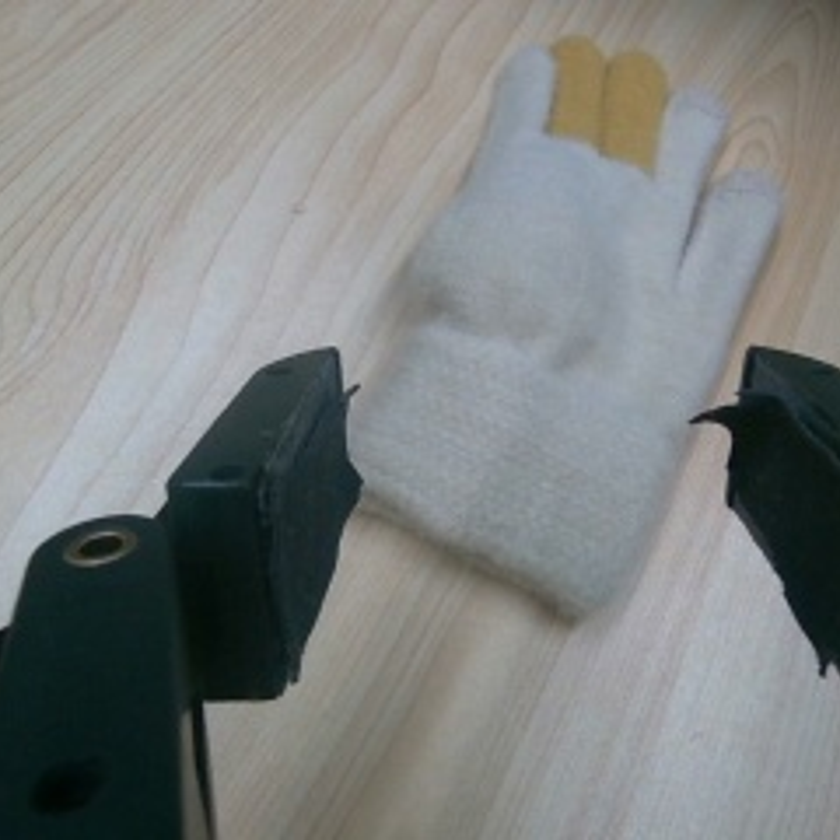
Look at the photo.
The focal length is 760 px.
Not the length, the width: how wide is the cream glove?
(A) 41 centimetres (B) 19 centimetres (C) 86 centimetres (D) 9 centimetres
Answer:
(D) 9 centimetres
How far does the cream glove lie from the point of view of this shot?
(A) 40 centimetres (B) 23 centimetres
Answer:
(B) 23 centimetres
